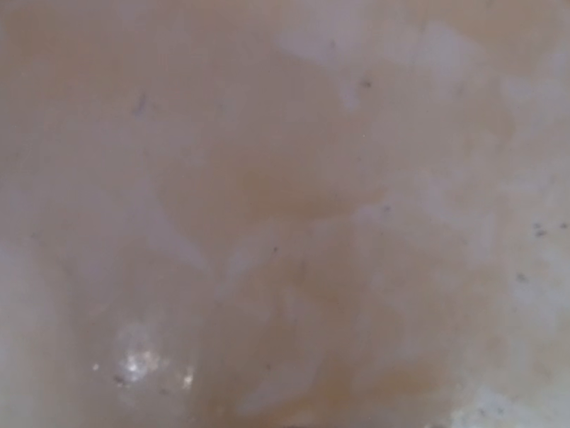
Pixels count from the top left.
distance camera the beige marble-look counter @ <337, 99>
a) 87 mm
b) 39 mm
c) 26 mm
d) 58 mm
a) 87 mm
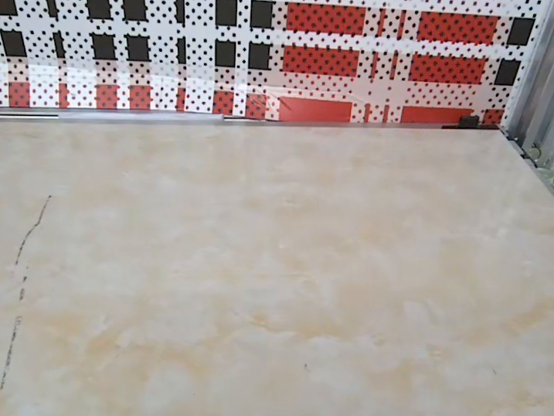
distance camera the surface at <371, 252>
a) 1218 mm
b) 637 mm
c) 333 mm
c) 333 mm
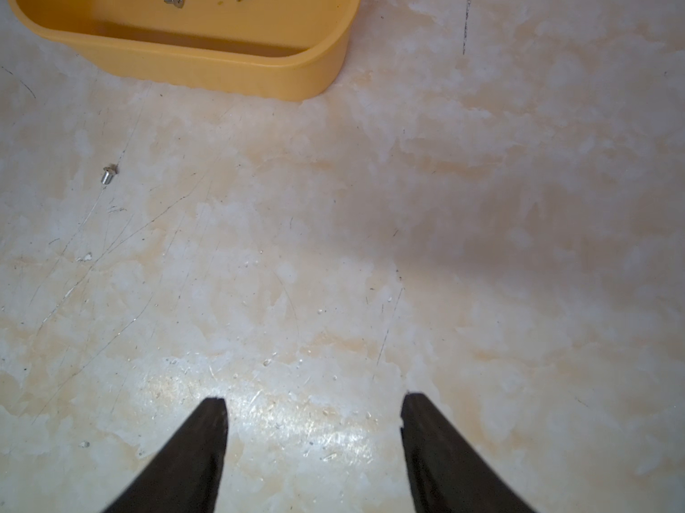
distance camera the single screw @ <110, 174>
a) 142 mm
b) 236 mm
b) 236 mm
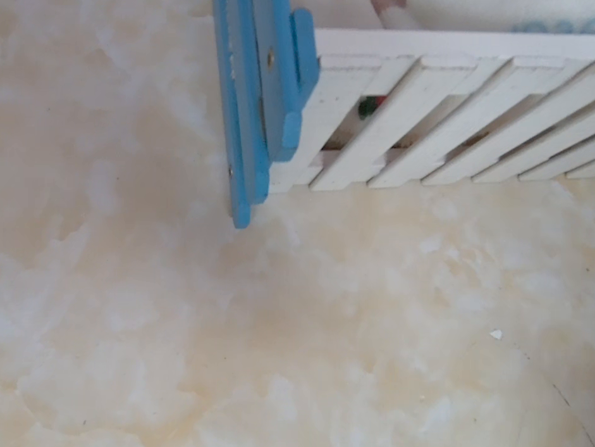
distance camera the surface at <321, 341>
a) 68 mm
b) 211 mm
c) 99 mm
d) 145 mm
b) 211 mm
